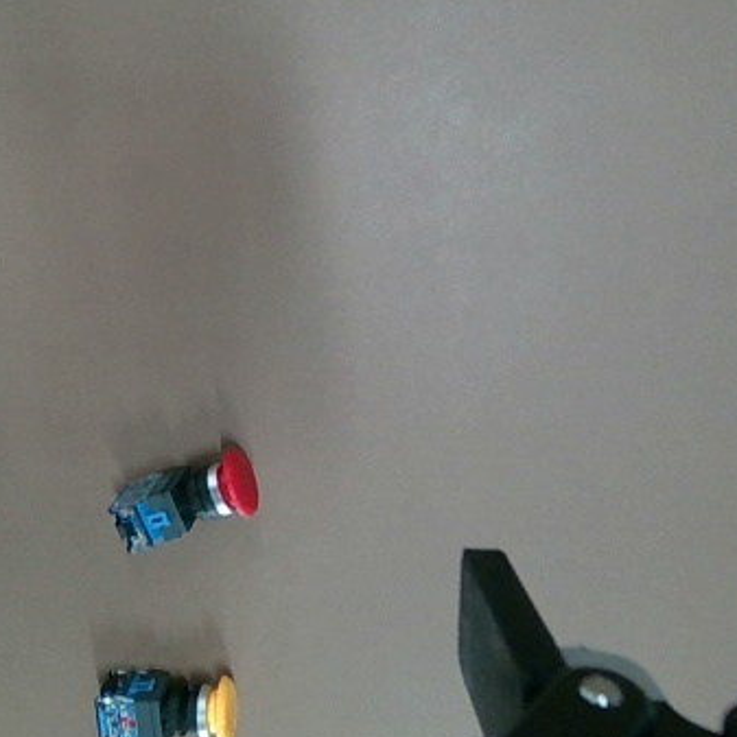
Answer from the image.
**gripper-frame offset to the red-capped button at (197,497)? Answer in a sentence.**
Measured from the fingertips in the gripper frame, the red-capped button at (197,497) lies 0.030 m left, 0.106 m down and 0.297 m forward.

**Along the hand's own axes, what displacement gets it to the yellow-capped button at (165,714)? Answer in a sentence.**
Measured from the fingertips in the tool frame, the yellow-capped button at (165,714) lies 0.053 m left, 0.247 m down and 0.310 m forward.

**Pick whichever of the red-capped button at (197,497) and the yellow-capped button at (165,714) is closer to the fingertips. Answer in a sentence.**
Relative to the fingertips, the closer of the red-capped button at (197,497) and the yellow-capped button at (165,714) is the red-capped button.

